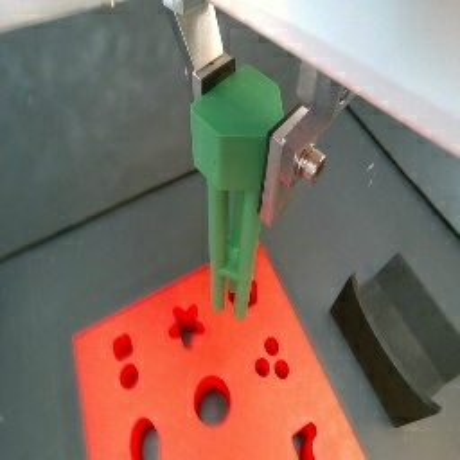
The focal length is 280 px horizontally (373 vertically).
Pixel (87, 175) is 1.6 inches above the table.
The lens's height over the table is 13.8 inches.
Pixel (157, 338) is 2.0 inches above the table.
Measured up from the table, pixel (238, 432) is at 2.0 inches.
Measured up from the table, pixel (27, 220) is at 1.0 inches.
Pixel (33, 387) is 0.0 inches above the table.
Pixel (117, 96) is 3.7 inches above the table.
